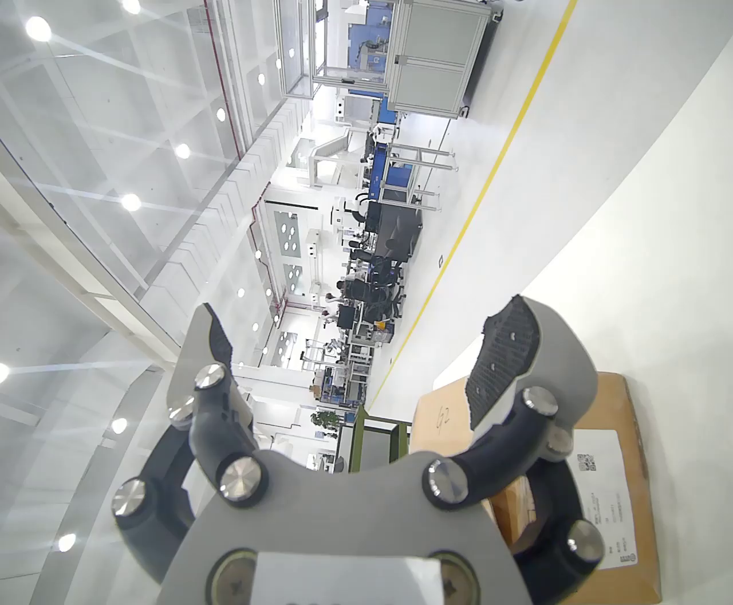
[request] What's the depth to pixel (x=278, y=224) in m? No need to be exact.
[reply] Approx. 5.7 metres
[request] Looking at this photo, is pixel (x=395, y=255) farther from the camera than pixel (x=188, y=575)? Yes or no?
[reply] Yes
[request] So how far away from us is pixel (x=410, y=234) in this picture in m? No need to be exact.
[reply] Approx. 4.3 metres
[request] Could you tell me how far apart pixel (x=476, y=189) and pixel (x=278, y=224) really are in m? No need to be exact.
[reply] Approx. 4.3 metres
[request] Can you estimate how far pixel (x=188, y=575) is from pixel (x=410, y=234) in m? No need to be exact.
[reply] Approx. 4.4 metres
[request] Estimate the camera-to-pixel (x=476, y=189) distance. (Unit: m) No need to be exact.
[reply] Approx. 2.4 metres
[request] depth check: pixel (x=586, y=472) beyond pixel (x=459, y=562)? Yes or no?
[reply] Yes
